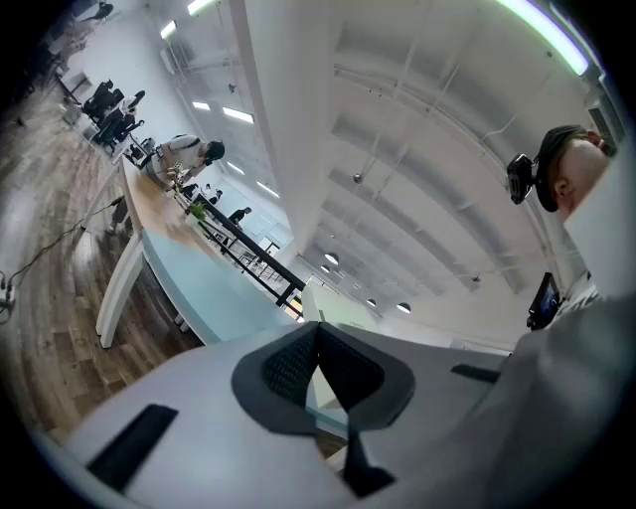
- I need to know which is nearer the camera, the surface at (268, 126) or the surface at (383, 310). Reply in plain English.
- The surface at (268, 126) is closer.
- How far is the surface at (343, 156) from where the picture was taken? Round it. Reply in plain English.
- It's 2.8 m away.
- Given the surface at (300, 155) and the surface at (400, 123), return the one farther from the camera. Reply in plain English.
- The surface at (300, 155) is further away.
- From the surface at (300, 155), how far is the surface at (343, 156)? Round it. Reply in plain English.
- approx 1.1 m
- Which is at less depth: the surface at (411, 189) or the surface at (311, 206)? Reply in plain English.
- The surface at (411, 189) is the nearer one.
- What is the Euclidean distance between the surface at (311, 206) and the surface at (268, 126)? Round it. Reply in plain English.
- I'd say 2.9 m.
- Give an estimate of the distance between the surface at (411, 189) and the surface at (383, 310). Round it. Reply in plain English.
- My estimate is 6.1 m.
